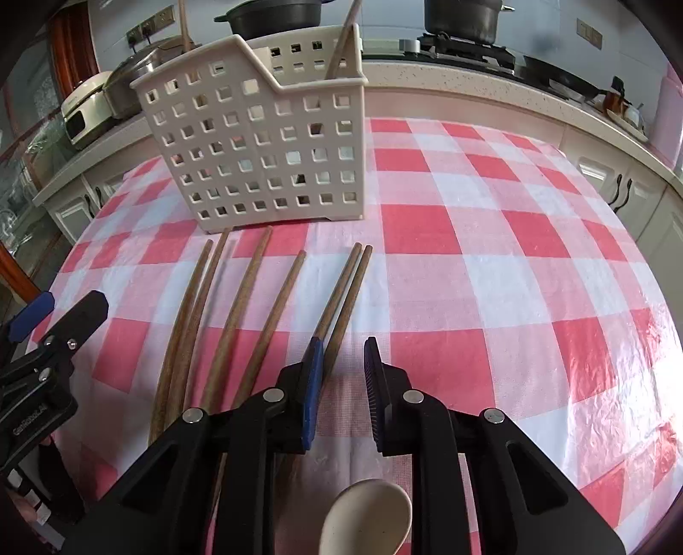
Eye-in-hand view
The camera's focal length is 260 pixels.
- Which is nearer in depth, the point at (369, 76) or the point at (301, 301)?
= point at (301, 301)
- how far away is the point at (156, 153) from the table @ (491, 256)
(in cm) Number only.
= 58.5
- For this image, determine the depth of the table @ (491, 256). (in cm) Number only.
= 17.0
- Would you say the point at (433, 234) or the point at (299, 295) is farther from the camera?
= point at (433, 234)
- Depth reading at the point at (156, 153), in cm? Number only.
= 38.5
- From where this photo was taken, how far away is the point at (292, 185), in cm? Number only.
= 17.2
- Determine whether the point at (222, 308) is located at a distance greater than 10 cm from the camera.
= Yes
